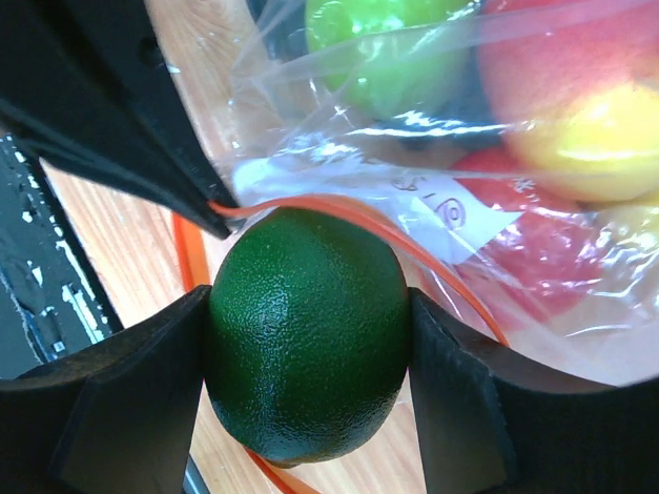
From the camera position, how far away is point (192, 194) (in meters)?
0.15

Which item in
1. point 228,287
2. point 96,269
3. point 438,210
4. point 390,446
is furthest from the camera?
point 96,269

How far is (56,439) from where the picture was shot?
6.1cm

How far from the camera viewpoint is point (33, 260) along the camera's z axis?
0.976 ft

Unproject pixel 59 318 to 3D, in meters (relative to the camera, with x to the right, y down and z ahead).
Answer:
(-0.202, 0.054, 0.302)

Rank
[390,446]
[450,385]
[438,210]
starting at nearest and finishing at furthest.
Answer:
1. [450,385]
2. [438,210]
3. [390,446]

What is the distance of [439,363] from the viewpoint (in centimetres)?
10.5

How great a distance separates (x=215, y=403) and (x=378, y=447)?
0.593 feet

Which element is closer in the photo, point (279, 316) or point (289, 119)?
point (279, 316)

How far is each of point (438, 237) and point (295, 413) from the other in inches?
5.33

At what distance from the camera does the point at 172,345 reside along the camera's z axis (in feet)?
0.35

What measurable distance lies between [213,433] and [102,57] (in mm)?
263

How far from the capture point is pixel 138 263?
278 millimetres

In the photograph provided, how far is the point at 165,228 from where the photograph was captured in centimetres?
26.9

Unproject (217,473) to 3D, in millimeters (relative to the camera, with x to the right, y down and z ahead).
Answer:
(-82, 166, 298)

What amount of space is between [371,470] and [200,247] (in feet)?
0.60

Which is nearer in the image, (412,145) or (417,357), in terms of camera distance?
(417,357)

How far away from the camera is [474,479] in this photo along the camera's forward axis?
82 millimetres

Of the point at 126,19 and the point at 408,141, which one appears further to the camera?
the point at 408,141

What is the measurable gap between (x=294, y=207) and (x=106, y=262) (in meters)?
0.21

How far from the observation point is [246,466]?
0.29 meters

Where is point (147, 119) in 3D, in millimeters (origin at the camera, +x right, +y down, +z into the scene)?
(-56, -39, 124)

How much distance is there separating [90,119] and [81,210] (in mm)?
202
